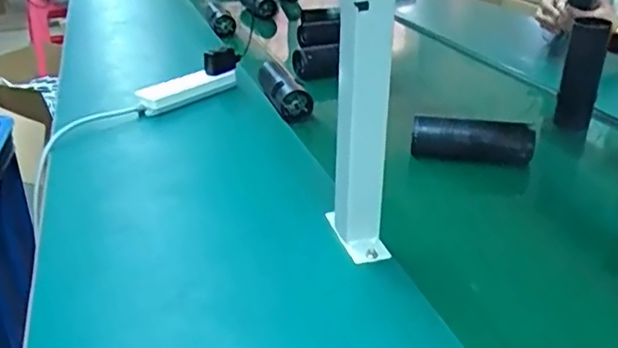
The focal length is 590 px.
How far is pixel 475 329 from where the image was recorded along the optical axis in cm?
101.6

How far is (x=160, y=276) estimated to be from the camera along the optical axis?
0.579 meters

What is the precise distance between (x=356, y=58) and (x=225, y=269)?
23.2cm

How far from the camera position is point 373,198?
59.4 cm

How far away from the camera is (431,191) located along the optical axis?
0.890 m

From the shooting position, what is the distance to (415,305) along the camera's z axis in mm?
510

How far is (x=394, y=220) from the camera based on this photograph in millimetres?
926

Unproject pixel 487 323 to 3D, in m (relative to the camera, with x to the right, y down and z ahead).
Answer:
(0.306, 0.258, 1.009)

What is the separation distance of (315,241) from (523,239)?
1.542 ft

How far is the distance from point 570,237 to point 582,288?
0.084 meters

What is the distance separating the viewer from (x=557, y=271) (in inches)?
36.89

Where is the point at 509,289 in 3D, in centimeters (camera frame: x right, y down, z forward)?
(33.1, 19.0, 96.8)

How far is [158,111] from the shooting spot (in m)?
0.933

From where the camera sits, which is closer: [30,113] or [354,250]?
[354,250]

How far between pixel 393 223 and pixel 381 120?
1.318 ft

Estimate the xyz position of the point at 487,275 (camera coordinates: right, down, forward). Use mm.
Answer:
(294, 168, 968)

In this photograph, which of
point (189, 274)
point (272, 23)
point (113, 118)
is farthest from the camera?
point (272, 23)

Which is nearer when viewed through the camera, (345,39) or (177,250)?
(345,39)

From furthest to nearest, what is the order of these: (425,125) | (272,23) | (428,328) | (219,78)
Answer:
1. (272,23)
2. (219,78)
3. (425,125)
4. (428,328)

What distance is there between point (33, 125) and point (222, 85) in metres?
1.097

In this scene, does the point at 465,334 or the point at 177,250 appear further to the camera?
the point at 465,334

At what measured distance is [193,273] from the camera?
1.849 feet

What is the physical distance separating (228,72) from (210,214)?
45.0 centimetres
